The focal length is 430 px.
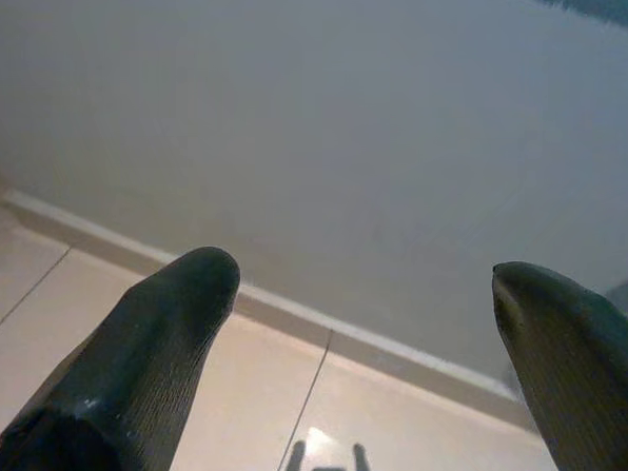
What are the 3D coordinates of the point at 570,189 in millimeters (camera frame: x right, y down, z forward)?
(208, -38, 341)

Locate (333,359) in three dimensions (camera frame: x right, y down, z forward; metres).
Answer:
(0.036, 0.230, 0.796)

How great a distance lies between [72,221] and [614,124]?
92.7 cm

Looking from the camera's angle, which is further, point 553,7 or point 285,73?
point 285,73

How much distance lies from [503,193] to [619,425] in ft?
1.140

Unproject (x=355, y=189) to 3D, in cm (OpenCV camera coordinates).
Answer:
(4.6, -5.1, 47.4)

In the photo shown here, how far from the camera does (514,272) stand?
9.1 cm

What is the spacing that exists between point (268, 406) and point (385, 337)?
245mm

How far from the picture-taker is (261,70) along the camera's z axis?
16.52 inches

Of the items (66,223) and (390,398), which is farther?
(66,223)

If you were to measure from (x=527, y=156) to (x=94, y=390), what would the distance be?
358 mm

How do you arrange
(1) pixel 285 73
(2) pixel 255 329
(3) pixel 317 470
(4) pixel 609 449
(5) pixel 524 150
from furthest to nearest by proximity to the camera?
(2) pixel 255 329 → (3) pixel 317 470 → (1) pixel 285 73 → (5) pixel 524 150 → (4) pixel 609 449

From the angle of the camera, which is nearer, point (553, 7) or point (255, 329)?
point (553, 7)

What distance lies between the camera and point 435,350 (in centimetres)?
66.5

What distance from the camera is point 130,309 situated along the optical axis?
71 millimetres

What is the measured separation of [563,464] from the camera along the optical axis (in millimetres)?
75

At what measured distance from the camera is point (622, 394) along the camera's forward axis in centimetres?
6.0

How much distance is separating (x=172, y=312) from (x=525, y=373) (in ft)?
0.234

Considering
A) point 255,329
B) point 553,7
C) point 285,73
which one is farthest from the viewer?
point 255,329

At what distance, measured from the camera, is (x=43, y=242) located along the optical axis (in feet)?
3.260

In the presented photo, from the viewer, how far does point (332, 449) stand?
2.389 ft

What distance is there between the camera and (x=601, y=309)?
70 mm

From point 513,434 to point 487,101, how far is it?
60.5 centimetres
